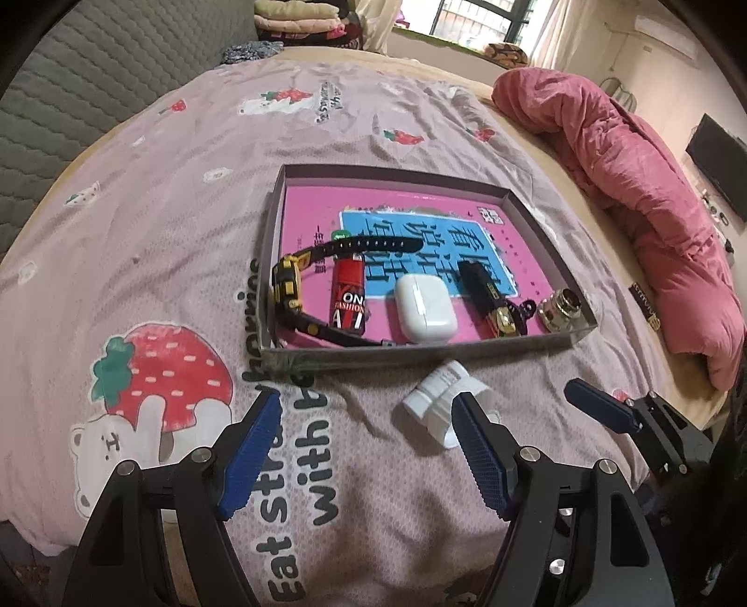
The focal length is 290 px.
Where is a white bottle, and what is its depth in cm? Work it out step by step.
Pixel: (433, 387)
Endpoints: (411, 414), (459, 363)
Span in pixels = sqrt((459 - 411)^2 + (414 - 363)^2) = 70 px
True span: about 4.8 cm
Distance from the camera = focal length * true span / span in pixels = 290 * 4.8 / 70 = 19.9 cm
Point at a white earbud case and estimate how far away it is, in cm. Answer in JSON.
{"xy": [425, 306], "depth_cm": 20.7}
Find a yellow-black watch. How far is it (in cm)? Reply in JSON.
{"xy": [292, 279], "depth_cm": 17.4}
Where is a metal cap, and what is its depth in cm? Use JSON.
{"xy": [560, 310], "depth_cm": 22.9}
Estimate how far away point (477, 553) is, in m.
0.142
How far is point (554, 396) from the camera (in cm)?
21.9
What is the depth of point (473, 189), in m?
0.337
